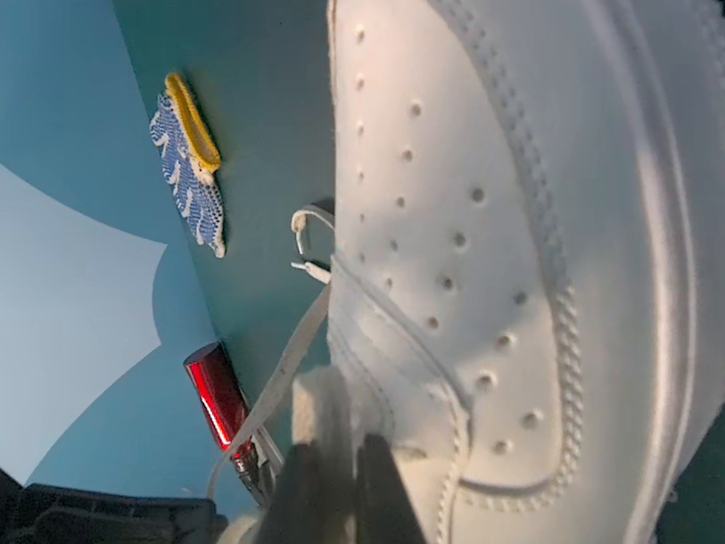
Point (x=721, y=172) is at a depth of 102 mm.
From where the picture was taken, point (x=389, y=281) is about 109 mm away.
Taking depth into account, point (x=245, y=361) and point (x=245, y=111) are 358 mm apart.
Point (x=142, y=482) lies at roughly 872 mm from the camera.
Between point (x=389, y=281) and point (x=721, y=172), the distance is 58 mm.
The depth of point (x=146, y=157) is 691 mm.
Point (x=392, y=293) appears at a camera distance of 109 mm.
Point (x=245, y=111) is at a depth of 333 mm.
